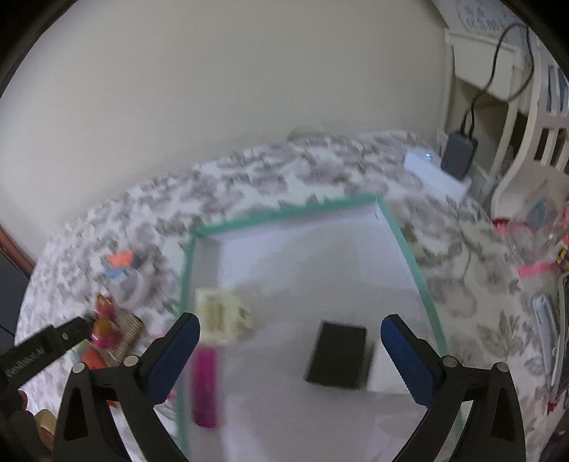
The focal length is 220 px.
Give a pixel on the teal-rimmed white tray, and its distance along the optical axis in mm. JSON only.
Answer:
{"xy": [285, 213], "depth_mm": 247}

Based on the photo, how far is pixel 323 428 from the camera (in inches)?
5.29

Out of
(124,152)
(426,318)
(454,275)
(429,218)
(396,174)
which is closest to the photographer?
(426,318)

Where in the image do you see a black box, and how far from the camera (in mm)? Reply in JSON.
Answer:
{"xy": [338, 355], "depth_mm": 147}

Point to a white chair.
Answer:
(526, 149)

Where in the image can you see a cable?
(472, 124)

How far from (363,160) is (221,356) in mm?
348

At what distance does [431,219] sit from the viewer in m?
0.241

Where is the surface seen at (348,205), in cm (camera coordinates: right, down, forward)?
(7.0, -5.1, 24.6)

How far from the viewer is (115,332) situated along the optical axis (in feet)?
0.660

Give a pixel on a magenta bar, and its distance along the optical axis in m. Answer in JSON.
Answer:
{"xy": [205, 387], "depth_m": 0.161}

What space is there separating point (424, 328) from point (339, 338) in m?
0.088

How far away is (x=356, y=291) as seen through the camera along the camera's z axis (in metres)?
0.203

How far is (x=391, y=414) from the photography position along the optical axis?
130mm

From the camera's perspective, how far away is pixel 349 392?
15.0cm

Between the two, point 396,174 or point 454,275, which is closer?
point 454,275

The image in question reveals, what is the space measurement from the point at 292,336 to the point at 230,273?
0.100 m

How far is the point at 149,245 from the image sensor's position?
29.5 cm

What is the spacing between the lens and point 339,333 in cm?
15.8

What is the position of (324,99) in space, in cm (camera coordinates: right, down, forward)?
(7.2, -30.3, 36.1)

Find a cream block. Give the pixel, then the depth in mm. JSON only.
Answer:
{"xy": [221, 315], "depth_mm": 188}

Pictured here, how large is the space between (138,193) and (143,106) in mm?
203

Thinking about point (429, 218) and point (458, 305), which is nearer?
point (458, 305)
